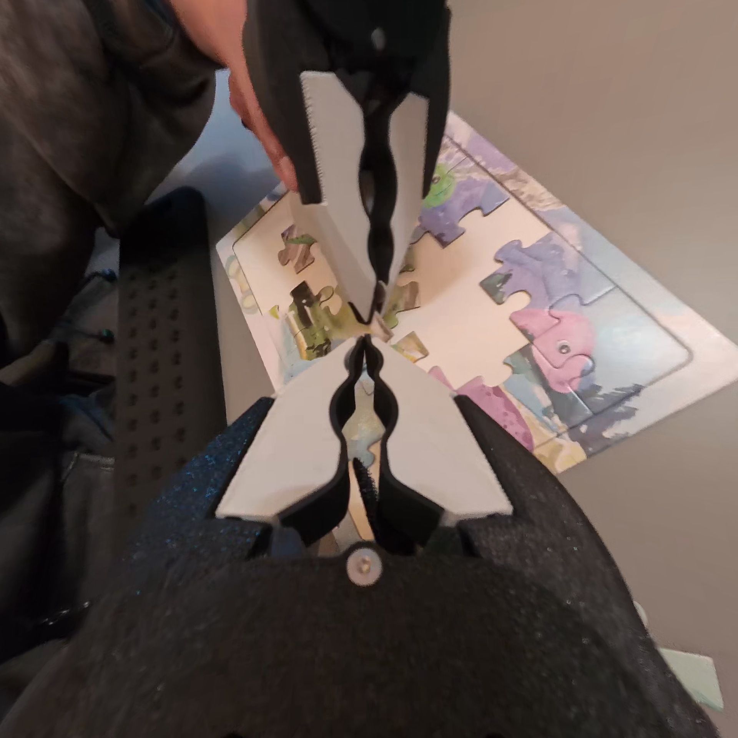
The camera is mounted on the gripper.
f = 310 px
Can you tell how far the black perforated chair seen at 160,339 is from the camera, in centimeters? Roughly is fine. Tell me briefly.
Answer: The range from the camera to the black perforated chair seen at 160,339 is 27 cm.
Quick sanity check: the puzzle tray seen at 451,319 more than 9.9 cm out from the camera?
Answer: yes
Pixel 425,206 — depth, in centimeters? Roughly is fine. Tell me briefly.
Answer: The camera is separated from pixel 425,206 by 21 cm.
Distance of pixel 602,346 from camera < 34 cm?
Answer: yes
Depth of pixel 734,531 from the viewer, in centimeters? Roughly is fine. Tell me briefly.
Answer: The z-distance from the camera to pixel 734,531 is 12 cm.
